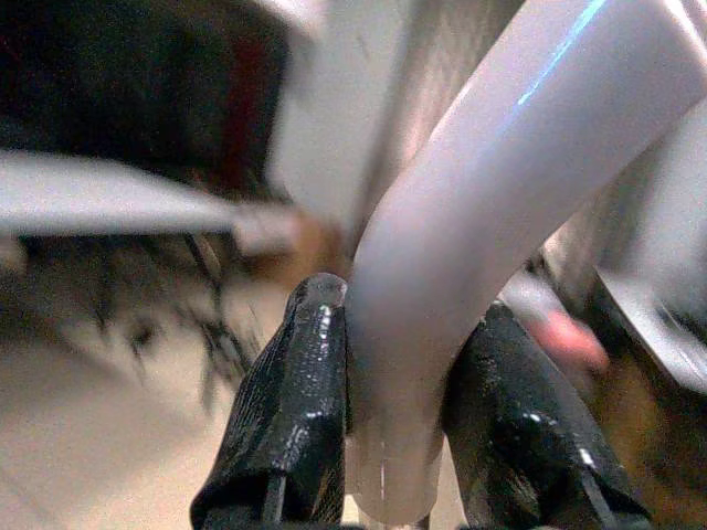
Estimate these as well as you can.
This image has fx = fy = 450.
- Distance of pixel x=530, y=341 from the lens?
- Its depth is about 0.068 meters.
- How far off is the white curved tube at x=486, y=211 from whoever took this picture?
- Its depth is about 0.061 meters.
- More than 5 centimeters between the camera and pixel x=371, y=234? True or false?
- True
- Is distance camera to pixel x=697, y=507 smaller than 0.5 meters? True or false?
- False
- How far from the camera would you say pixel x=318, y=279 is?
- It's 0.079 meters away.
